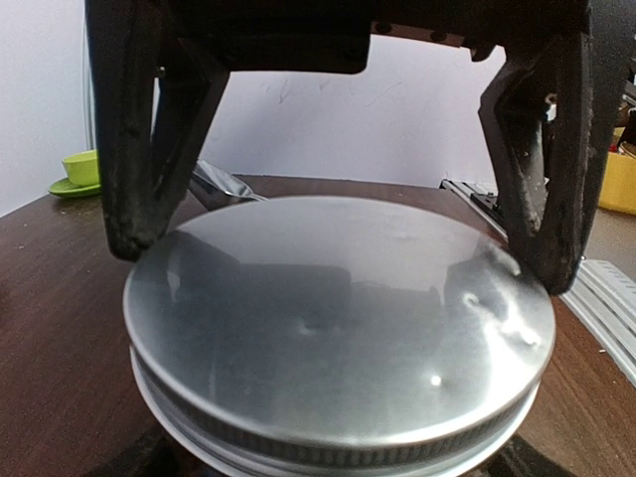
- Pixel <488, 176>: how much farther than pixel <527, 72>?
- 53.1 cm
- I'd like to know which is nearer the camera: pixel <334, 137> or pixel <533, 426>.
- Pixel <533, 426>
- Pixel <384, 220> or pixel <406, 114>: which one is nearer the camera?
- Pixel <384, 220>
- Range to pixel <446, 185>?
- 58.6 cm
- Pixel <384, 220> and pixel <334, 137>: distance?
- 53.9 cm
